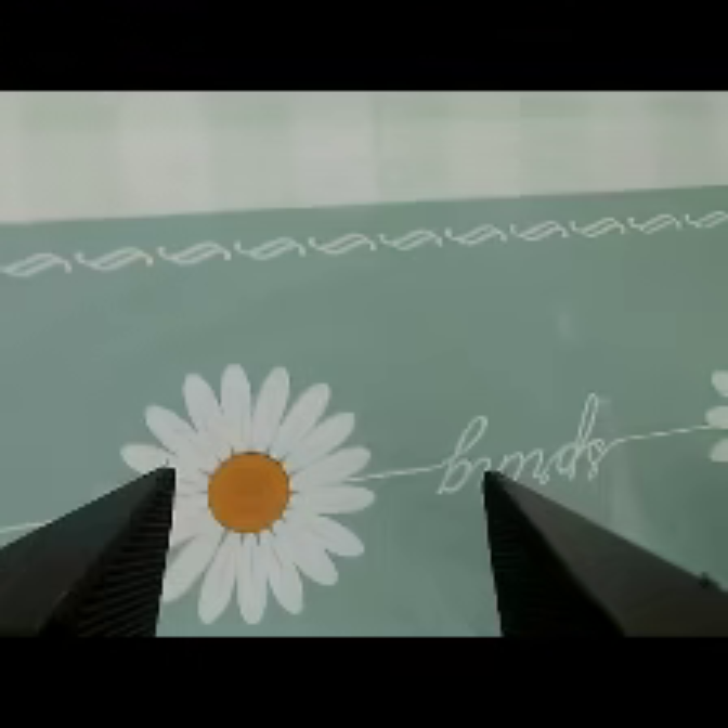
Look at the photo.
1. Which one is closer to the lens, the spot at [609, 440] or the spot at [216, 524], in this image?
A: the spot at [216, 524]
B: the spot at [609, 440]
A
2. Please report the distance between the lens and the spot at [342, 326].
A: 20.6 cm
B: 37.1 cm
C: 66.8 cm
D: 120.3 cm
B
3. How far from the camera would you say the spot at [125, 154] is?
A: 34.1 cm
B: 22.3 cm
A
